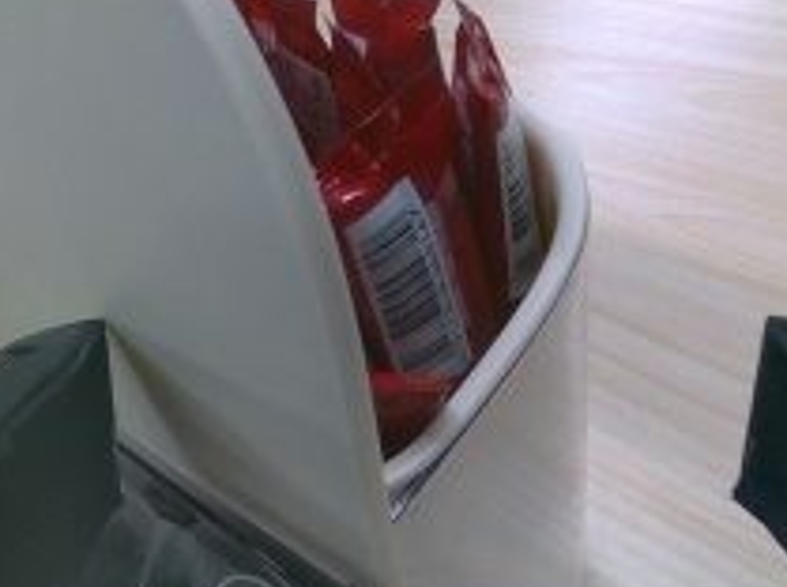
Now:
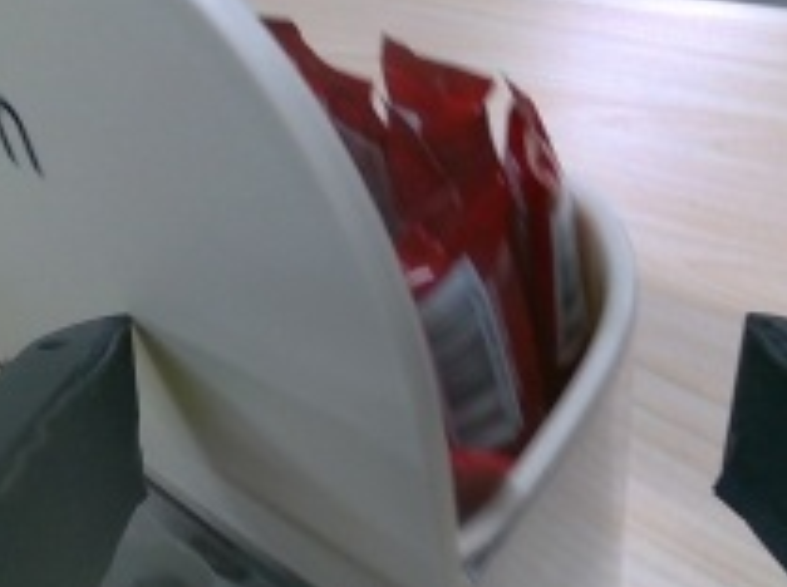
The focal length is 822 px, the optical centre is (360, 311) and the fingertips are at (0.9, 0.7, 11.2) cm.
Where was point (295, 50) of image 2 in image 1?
out of view
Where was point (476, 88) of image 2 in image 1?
[422, 4]
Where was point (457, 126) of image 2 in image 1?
[402, 44]
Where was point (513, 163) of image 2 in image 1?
[460, 82]
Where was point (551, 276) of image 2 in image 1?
[499, 201]
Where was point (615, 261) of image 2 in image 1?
[566, 187]
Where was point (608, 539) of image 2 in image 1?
[563, 488]
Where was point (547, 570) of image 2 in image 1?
[491, 508]
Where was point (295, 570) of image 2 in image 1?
[237, 511]
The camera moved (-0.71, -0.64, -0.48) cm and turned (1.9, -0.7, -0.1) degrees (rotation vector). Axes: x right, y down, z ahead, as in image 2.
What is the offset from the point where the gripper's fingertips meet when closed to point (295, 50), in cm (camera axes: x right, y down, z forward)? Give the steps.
Match in image 1: out of view, so can't triangulate
Estimated depth ≈ 14.9 cm
Right of the camera = (x - centre x) · depth / focal length = (295 - 360) · 14.9 / 822 = -1.2 cm
Down from the camera = (y - centre y) · depth / focal length = (50 - 311) · 14.9 / 822 = -4.7 cm
From the fingertips = (right, down, depth) - fingertips = (-1.2, -4.7, 14.9) - (0.9, 0.7, 11.2) = (-2.1, -5.4, 3.7) cm
Would closing now pinch that exact spot? no
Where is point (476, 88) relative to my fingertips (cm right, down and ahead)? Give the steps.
Match in image 1: (422, 4)
Lens distortion: small
Corrected for the turn = (422, 4) rotated by (-1.9, 0.7, 0.1) degrees = (432, 35)
Disparity in y = 35 - 88 = -53 px
Pixels from centre = 35 - 311 = -276 px
Depth = (focal length · move down - pixels from centre · move ahead) / disparity = (822 · (-0.64) - (-276) · (-0.48)) / (-53) = (-526.08 - 132.48) / (-53) = -658.56 / (-53) = 12.4 cm
Right of the camera = (x - centre x) · depth / focal length = (476 - 360) · 12.4 / 822 = 1.7 cm
Down from the camera = (y - centre y) · depth / focal length = (88 - 311) · 12.4 / 822 = -3.4 cm
From the fingertips = (right, down, depth) - fingertips = (1.7, -3.4, 12.4) - (0.9, 0.7, 11.2) = (0.8, -4.1, 1.2) cm
Would closing now pinch that exact spot? no
